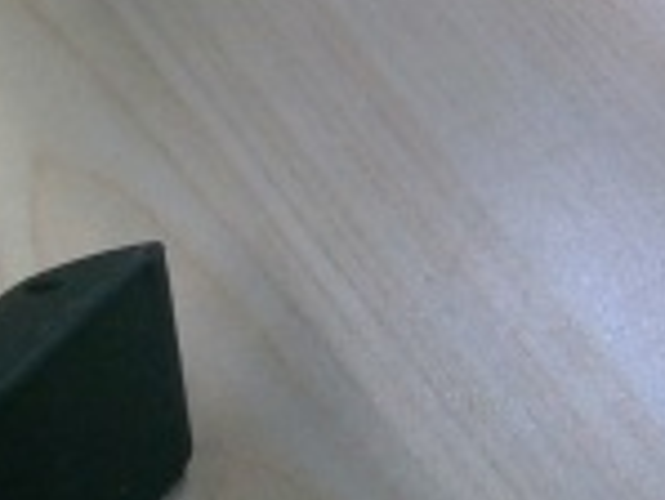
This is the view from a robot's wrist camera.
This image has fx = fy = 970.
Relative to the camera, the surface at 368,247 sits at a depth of 142 millimetres.
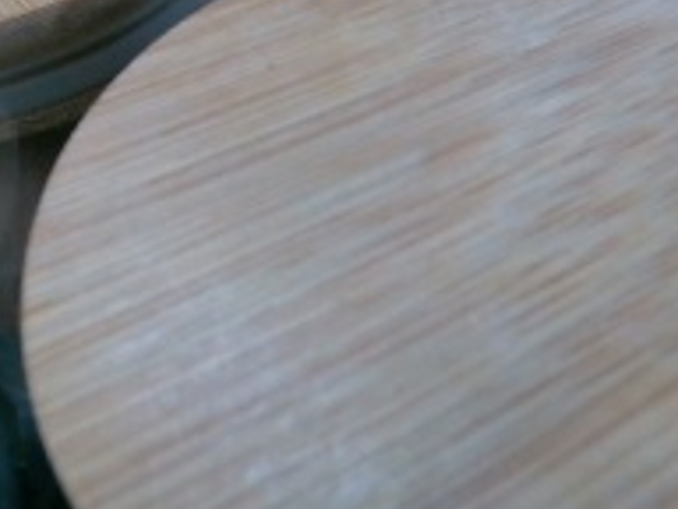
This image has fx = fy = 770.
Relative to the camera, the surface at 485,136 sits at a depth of 72 millimetres.
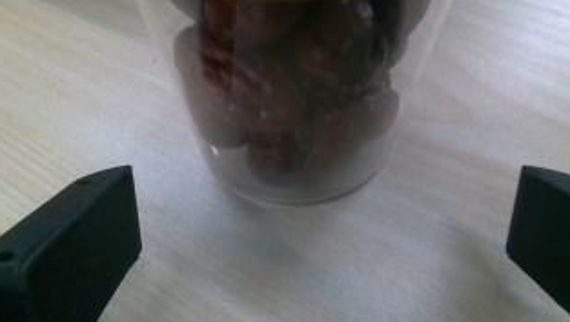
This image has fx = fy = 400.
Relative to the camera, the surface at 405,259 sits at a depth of 127 millimetres.
